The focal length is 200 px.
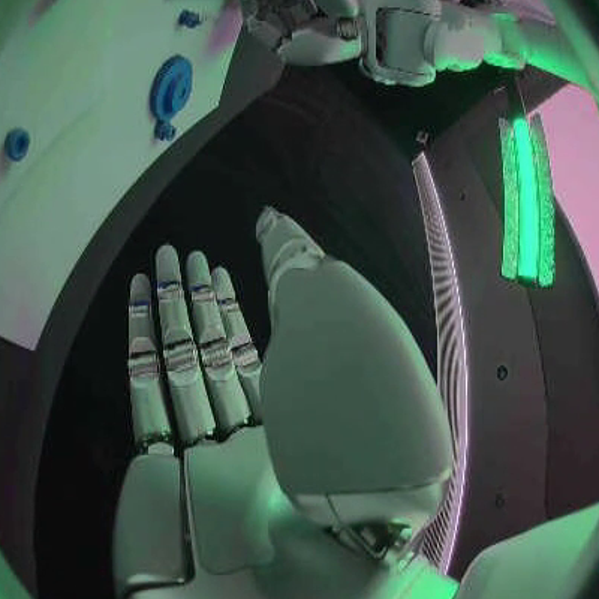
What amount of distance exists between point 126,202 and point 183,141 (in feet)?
0.444

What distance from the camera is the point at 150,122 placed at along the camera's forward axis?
0.152 metres

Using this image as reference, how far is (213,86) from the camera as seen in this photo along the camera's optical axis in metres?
0.230

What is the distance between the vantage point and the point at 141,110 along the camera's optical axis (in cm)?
12.8

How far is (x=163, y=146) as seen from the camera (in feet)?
0.667

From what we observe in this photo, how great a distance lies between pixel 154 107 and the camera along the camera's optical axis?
0.452 feet

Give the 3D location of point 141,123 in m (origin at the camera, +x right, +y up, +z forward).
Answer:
(-0.161, 0.149, 0.139)

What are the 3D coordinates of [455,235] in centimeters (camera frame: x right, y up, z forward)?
(128.4, 41.9, 134.8)

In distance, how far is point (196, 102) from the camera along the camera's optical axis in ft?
0.715

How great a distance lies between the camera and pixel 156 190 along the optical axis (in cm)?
26.1

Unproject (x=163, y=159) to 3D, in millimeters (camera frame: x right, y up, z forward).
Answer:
(-206, 176, 240)

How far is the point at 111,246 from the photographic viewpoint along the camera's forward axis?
198mm

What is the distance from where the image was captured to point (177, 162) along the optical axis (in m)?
0.285
